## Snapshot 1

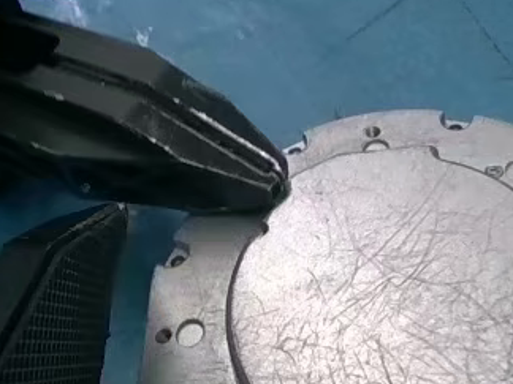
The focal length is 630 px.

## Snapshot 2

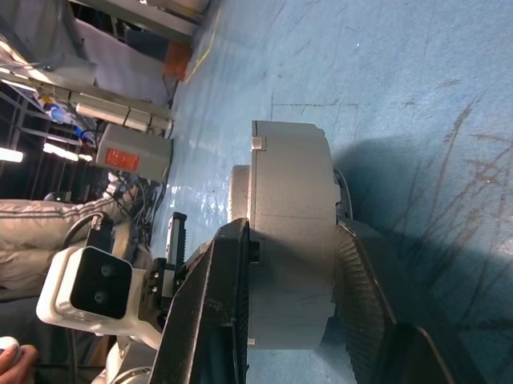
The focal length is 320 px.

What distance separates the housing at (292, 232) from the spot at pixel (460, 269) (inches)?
Approximately 1.9 inches.
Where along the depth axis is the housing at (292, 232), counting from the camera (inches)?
Approximately 3.6 inches.
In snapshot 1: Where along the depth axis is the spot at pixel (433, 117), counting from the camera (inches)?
Approximately 4.8 inches.
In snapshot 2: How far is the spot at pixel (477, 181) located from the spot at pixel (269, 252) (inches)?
Approximately 2.5 inches.
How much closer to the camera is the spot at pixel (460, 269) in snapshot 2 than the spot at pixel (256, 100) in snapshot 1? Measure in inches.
4.0 inches.
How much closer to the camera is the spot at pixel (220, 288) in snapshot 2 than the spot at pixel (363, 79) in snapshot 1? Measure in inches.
4.8 inches.
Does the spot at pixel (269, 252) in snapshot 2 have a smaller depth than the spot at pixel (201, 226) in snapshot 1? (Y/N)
Y.
